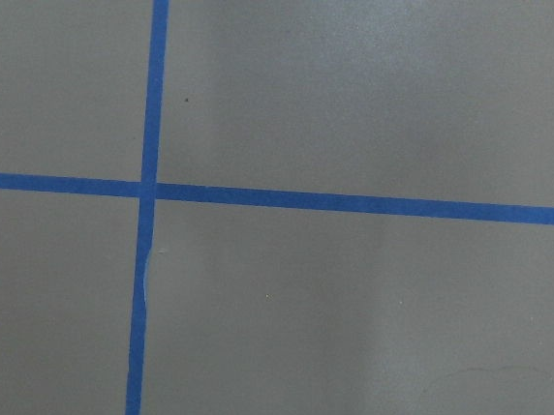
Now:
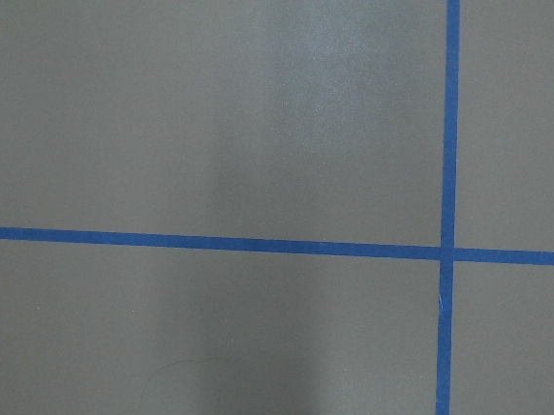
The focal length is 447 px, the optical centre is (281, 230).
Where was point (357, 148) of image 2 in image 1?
out of view
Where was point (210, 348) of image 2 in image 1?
[502, 352]
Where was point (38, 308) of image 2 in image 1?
[265, 295]
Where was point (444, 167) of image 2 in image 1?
out of view
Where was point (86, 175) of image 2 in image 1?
[328, 117]
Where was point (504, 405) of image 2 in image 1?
out of view
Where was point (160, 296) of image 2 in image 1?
[434, 283]
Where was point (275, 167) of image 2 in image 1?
out of view
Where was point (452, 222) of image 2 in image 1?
out of view
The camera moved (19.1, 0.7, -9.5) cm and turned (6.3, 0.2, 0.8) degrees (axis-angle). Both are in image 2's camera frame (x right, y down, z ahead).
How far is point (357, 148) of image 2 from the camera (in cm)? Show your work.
Match in image 1: out of view, so can't triangulate
Estimated depth ≈ 36.2 cm
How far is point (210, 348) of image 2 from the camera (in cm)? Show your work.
Match in image 1: (502, 352)
Lens distortion: small
Corrected for the turn = (502, 352) rotated by (-6.3, -0.2, -0.8) degrees = (510, 403)
Disparity in x = 510 − 210 = 300 px
Pixels from centre = 510 − 281 = 229 px
Depth = (focal length × move right − pixels from centre × move ahead) ÷ disparity = (447 × 19.1 − 229 × (-9.5)) ÷ 300 = (8537.7 − (-2175.5)) ÷ 300 = 10713.2 ÷ 300 = 35.7 cm
